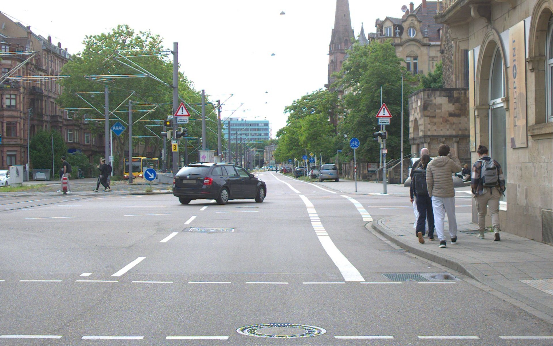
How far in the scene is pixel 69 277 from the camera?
12.8 metres

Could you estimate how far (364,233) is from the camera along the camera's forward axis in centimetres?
2219

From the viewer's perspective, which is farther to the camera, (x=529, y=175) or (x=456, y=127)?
(x=456, y=127)

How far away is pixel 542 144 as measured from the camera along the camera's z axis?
16.8m

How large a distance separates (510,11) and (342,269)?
7363 mm

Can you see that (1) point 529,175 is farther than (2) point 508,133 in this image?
No

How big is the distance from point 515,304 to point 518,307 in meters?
0.27

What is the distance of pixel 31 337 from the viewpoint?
830 cm

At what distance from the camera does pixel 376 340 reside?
327 inches

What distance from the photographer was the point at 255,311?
32.2 feet

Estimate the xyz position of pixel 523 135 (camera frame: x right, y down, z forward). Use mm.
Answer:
(4523, -612, 17952)

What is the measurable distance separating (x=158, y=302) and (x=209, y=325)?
1.56 m

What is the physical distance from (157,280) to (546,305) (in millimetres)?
4864

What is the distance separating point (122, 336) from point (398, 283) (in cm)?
495

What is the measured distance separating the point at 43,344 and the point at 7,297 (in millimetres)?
2949

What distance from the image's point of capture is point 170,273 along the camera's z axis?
13.5m

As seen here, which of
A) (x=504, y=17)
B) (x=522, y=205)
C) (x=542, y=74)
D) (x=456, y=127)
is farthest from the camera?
(x=456, y=127)

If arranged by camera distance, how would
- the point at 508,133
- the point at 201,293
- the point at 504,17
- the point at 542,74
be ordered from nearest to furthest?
the point at 201,293 < the point at 542,74 < the point at 504,17 < the point at 508,133

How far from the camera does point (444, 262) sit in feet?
50.2

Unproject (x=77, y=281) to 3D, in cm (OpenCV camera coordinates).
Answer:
(-244, 137, 1217)

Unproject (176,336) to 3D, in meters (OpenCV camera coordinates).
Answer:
(-0.83, 1.41, 8.37)

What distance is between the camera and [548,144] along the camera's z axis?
16.4 m

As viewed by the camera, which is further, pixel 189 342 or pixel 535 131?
pixel 535 131
